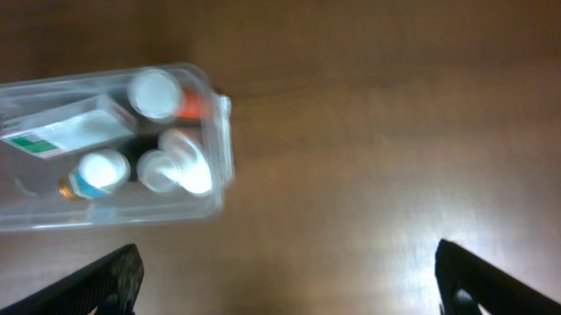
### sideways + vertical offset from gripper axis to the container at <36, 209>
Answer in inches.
left by 12.7 inches, down by 5.8 inches

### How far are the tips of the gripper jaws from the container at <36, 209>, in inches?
about 16.8 inches

